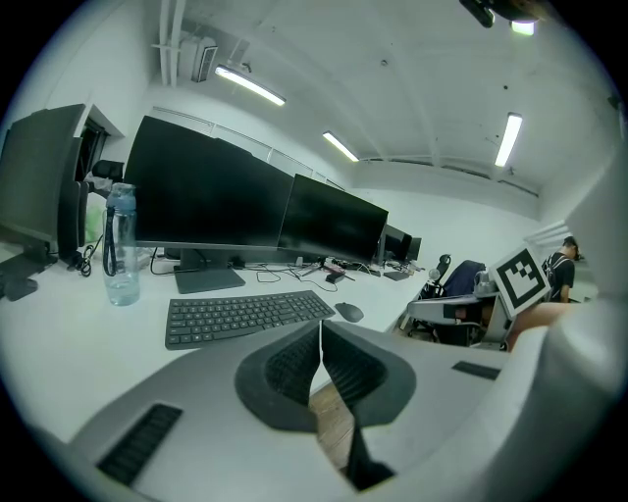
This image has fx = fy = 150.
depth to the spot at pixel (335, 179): 406 cm.
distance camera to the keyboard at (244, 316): 30 cm.
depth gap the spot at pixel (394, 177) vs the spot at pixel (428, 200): 55 cm.
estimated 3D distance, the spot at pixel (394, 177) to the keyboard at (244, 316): 463 cm.
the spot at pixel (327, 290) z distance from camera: 62 cm.
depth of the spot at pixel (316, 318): 38 cm.
